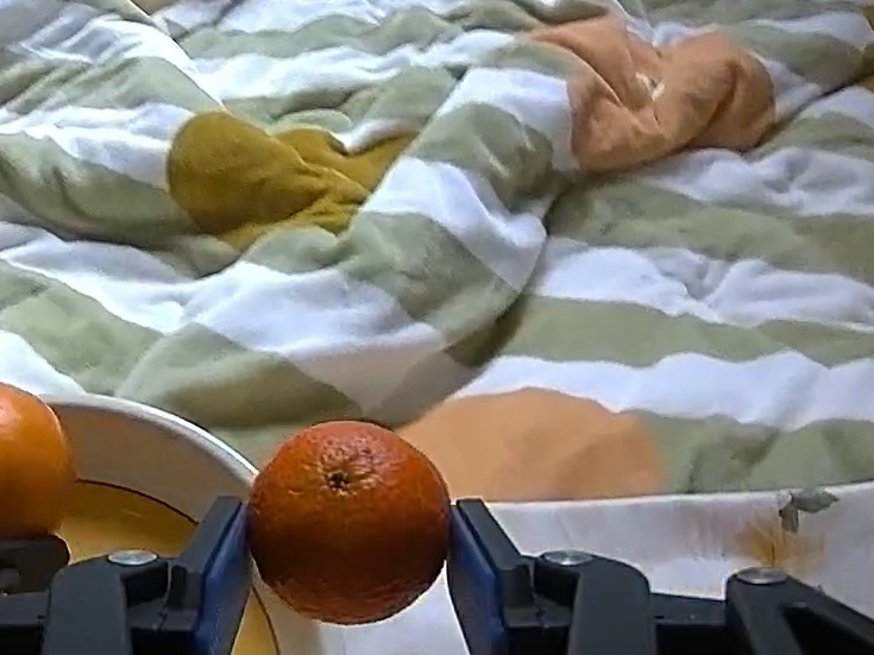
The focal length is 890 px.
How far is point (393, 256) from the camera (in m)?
0.529
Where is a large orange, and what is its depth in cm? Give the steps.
Position in the image: (346, 503)
Opposite edges: (349, 421), (349, 623)
Apparent size = 623 − 421 = 202 px
Actual size ≈ 3.2 cm
Distance = focal length × actual size / apparent size = 890 × 3.2 / 202 = 14.1 cm
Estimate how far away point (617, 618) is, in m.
0.085
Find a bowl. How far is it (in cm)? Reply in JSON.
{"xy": [155, 471], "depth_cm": 28.2}
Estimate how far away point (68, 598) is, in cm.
9.0
